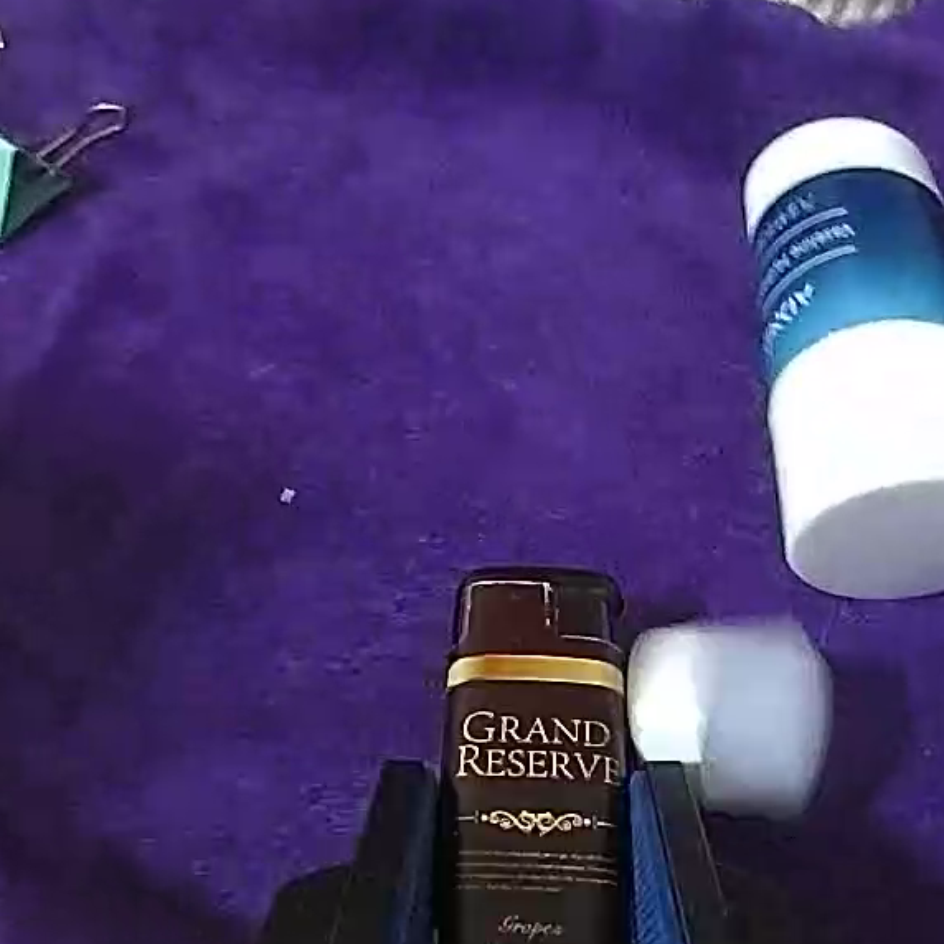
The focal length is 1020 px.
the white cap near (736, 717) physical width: 2.6 centimeters
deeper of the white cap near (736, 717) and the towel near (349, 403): the towel
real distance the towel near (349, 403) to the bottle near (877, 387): 9.5 centimeters
